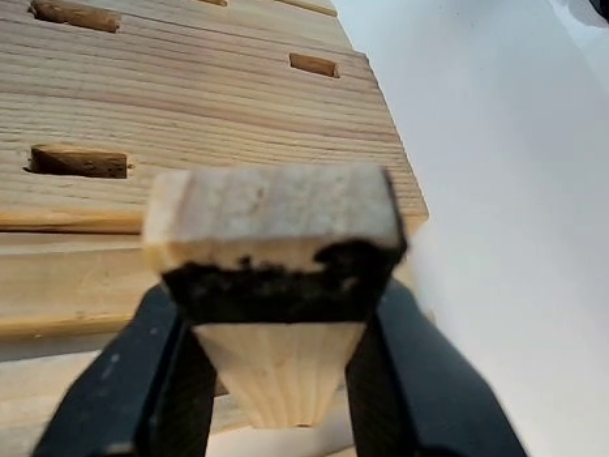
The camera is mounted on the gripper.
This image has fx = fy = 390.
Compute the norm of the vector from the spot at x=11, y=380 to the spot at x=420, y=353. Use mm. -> 126 mm.
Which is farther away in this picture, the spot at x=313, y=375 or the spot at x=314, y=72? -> The spot at x=314, y=72.
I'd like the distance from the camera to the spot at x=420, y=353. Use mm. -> 64 mm.
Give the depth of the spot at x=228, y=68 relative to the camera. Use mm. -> 200 mm.
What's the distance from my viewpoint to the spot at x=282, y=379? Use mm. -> 78 mm.
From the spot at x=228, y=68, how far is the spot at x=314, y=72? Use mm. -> 60 mm.
